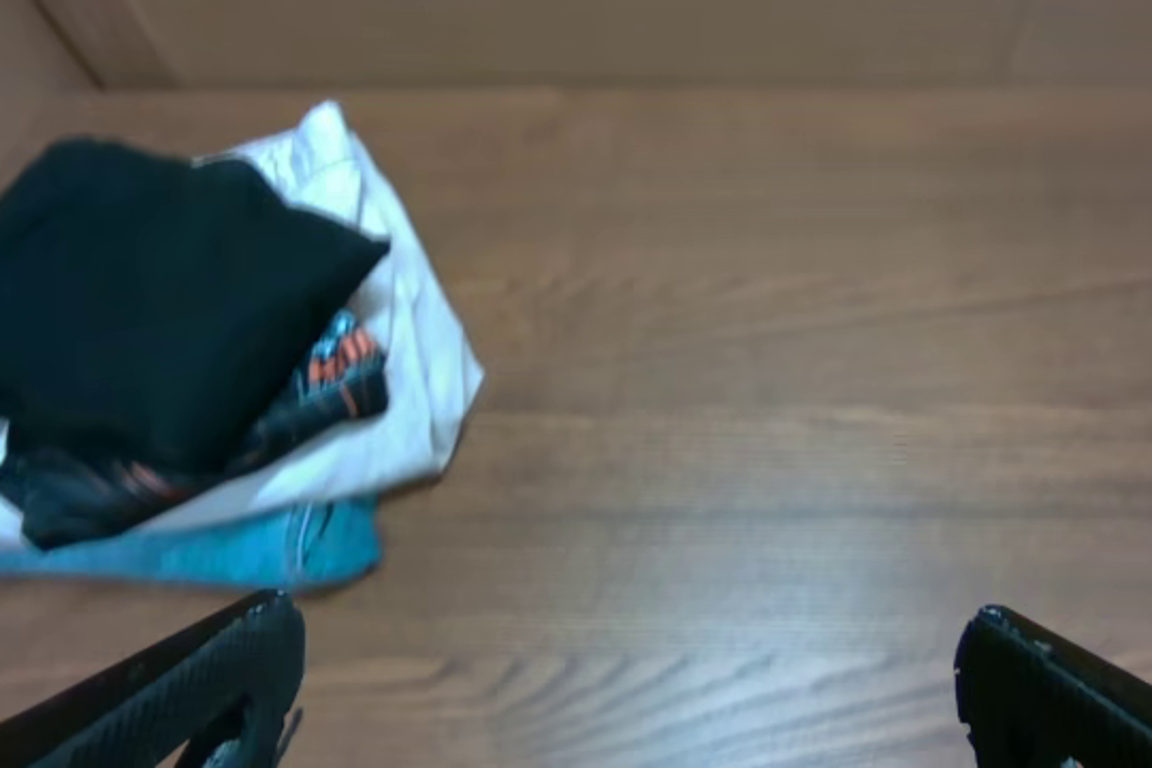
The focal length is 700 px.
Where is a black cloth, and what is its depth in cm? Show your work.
Location: (152, 289)
Opposite edges: (20, 453), (238, 161)
Apparent span = sqrt((238 - 20)^2 + (453 - 161)^2) = 364 px
Physical span ≈ 20.5 cm
Distance = focal length * physical span / apparent span = 700 * 20.5 / 364 = 39.4 cm
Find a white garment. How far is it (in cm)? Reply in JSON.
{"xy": [389, 449], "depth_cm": 41.4}
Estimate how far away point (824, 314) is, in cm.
52.5
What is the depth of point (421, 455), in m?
0.42
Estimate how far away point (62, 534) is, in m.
0.35
